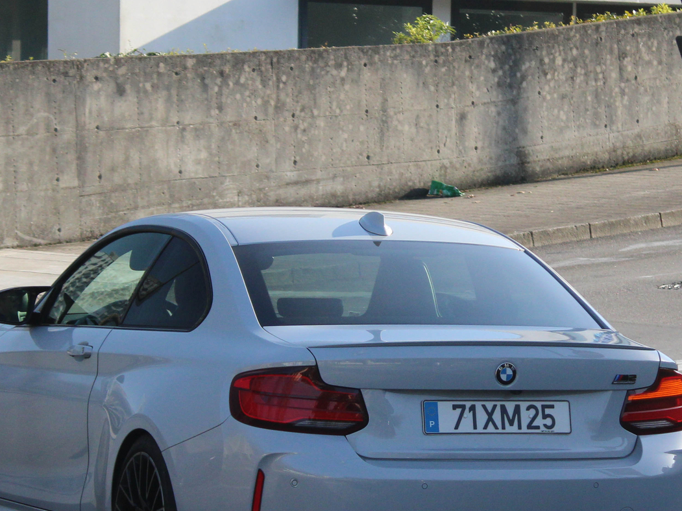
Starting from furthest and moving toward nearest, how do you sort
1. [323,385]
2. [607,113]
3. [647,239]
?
1. [607,113]
2. [647,239]
3. [323,385]

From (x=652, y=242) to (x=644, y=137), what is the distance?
22.2ft

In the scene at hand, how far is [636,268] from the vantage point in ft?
68.3

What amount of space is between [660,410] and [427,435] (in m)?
0.88

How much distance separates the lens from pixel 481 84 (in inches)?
1105

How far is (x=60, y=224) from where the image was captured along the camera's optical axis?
24.7 metres

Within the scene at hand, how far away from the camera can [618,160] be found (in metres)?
29.6

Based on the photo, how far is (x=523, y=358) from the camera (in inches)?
250

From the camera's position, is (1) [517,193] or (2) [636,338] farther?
(1) [517,193]

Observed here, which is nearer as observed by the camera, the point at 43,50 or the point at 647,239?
the point at 647,239

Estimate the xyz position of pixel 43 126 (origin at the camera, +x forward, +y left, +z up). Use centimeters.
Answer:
(2424, 365, 158)

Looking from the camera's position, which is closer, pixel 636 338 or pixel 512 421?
pixel 512 421

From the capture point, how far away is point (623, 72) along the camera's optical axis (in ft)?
95.9

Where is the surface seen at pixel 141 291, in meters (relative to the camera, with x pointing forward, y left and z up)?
(7.32, 0.74, -0.13)

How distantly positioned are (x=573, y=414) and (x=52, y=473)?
2209mm

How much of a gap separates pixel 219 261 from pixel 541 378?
1.31 m

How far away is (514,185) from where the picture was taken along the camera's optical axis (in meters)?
28.3

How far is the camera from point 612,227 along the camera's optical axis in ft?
79.3

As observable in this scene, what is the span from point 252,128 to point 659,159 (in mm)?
7296

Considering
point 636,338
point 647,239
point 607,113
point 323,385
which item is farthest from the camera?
point 607,113

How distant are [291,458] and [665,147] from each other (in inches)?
965

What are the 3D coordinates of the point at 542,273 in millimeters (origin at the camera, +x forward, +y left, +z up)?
(7259, -745, -69)

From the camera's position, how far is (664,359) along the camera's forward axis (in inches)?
268
